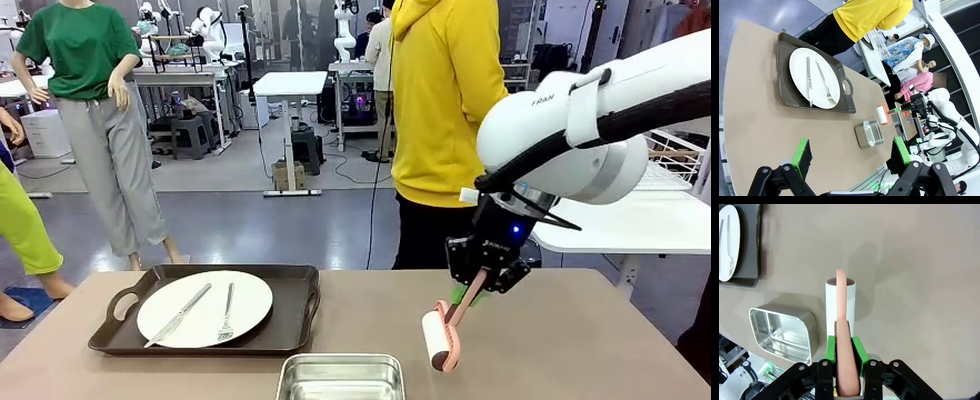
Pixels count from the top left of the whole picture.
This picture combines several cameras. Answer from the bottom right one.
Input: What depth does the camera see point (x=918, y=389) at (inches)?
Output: I'd say 3.0 in.
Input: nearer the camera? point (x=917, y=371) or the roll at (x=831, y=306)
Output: The roll at (x=831, y=306).
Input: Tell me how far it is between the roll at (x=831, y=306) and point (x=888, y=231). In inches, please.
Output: Approximately 6.3 in.
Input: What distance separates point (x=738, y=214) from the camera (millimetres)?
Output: Maybe 266 mm.
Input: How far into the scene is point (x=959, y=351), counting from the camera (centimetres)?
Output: About 25.8 cm.
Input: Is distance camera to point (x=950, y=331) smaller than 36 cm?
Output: Yes
